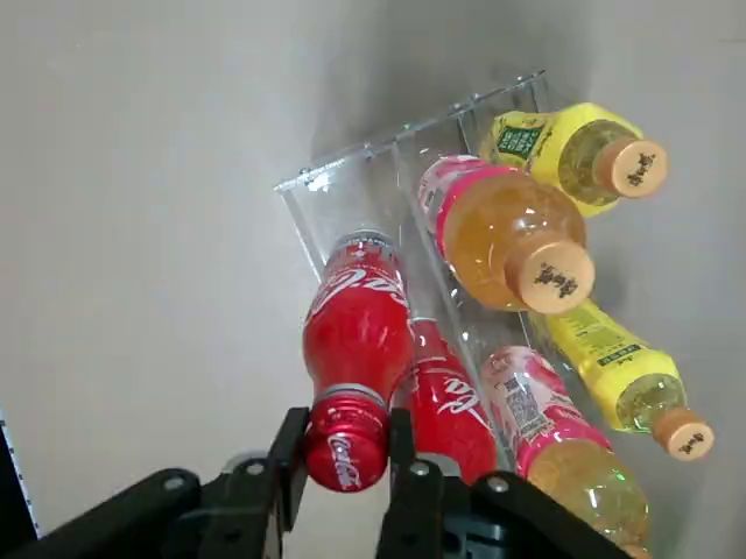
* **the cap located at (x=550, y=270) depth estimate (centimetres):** 17
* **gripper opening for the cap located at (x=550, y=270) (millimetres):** 33
